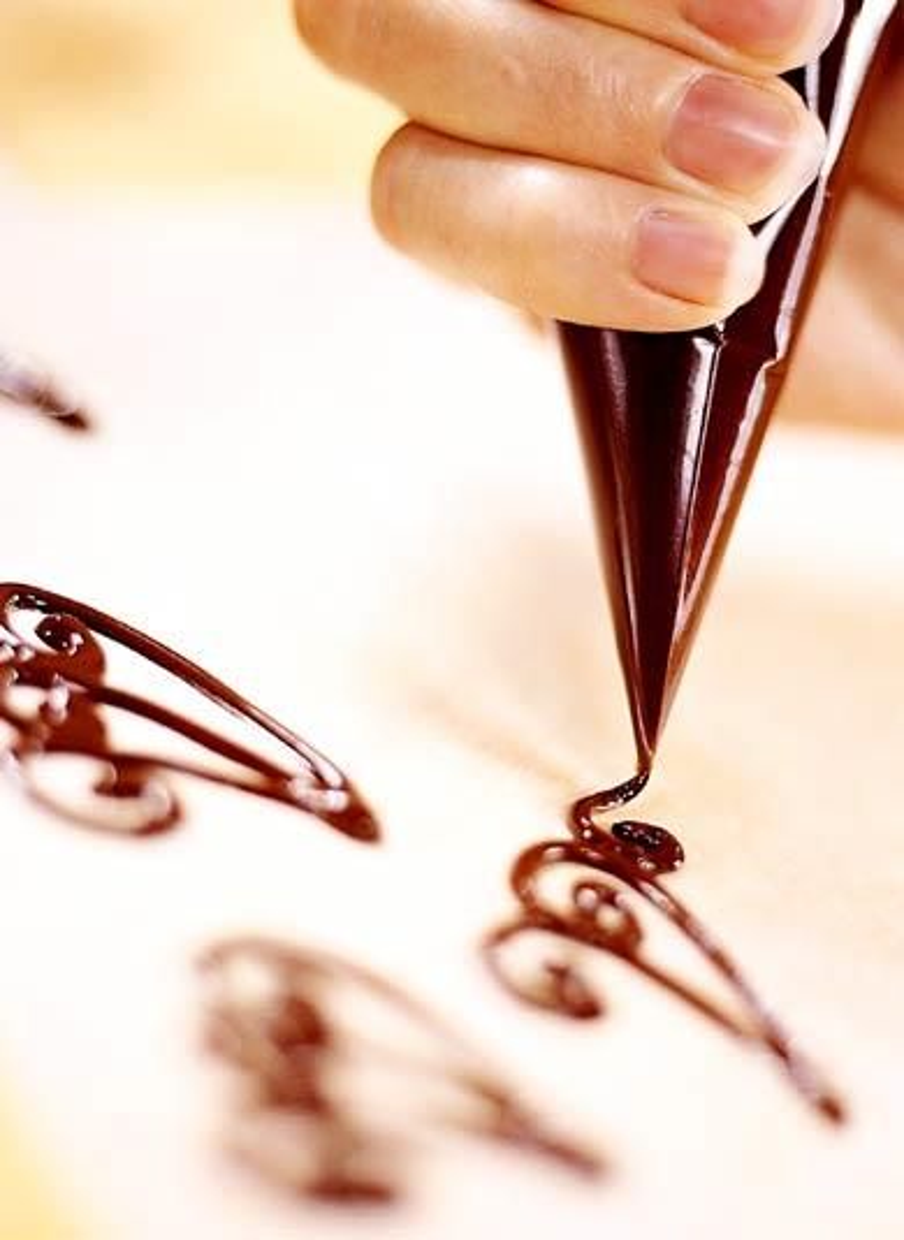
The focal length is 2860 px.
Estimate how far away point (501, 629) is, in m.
0.367
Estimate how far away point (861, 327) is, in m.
0.457
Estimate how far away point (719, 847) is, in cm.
33.7
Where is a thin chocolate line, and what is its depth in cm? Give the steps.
Location: (627, 935)
Endpoints: (525, 851), (844, 1106)
Size in the image = √((844 − 525)² + (1106 − 851)²) = 408 px
True size ≈ 4.6 cm
Depth = focal length × true size ÷ size in the image = 2860 × 4.6 ÷ 408 = 32.2 cm
